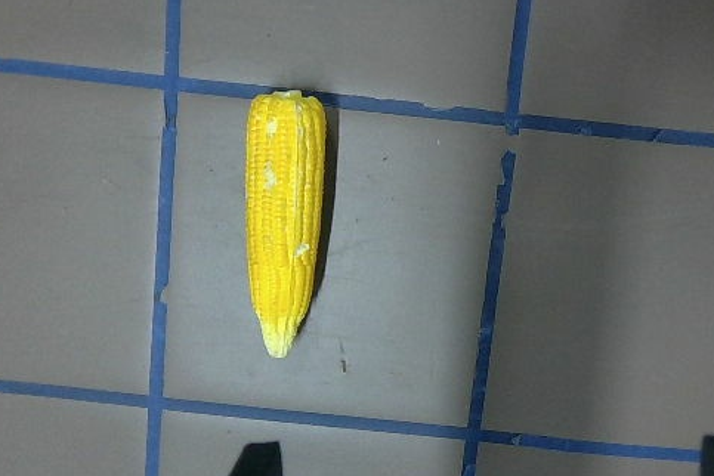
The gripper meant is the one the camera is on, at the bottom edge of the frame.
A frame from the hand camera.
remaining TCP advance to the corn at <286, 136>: 0.293 m
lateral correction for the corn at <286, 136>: left
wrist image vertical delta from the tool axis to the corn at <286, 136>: up: 0.074 m
